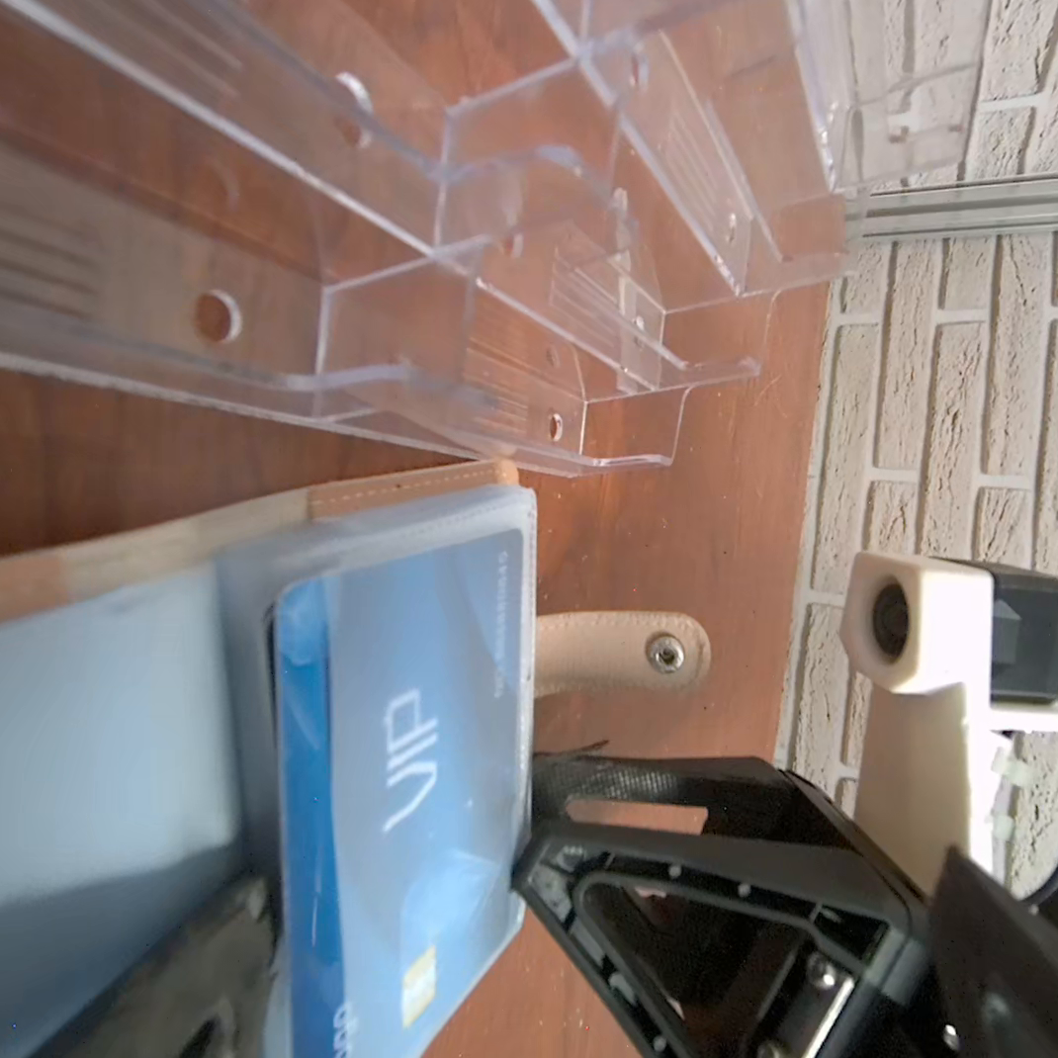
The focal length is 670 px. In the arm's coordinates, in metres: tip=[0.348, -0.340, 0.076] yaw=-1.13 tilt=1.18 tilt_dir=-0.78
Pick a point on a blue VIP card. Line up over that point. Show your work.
Blue VIP card: pixel (403, 725)
Going straight down, the gripper lands at: (419, 823)
Error right in the image ≈ -0.002 m
Error up in the image ≈ 0.017 m
Image right, in the arm's axes = (cos(yaw), sin(yaw)) = (cos(-1.13), sin(-1.13)) = (0.427, -0.904)
Image up, in the arm's axes = (-sin(yaw), cos(yaw)) = (0.904, 0.427)
Move = error right * image right + error up * image up = -0.002 * (0.427, -0.904) + 0.017 * (0.904, 0.427) = (0.015, 0.009) m
Goal = tip + move = (0.348, -0.340) + (0.015, 0.009) = (0.363, -0.331) m
Distance to move = sqrt(0.015^2 + 0.009^2) = 0.017 m
Lined up before moving (within 0.02 m)? 0.017 < 0.02, so yes
